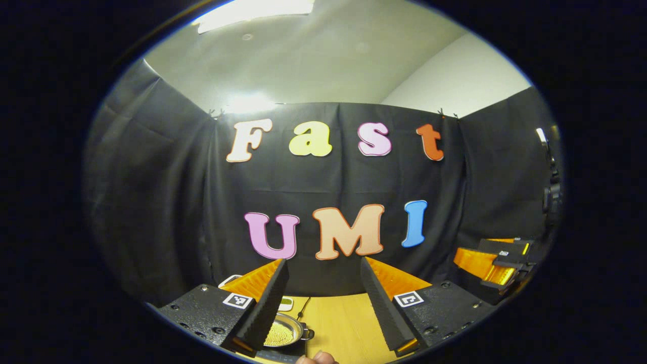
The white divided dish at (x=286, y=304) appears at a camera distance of 62.2 cm.
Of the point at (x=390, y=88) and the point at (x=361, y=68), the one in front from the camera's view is the point at (x=361, y=68).
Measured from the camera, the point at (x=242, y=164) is 84.3 cm away.
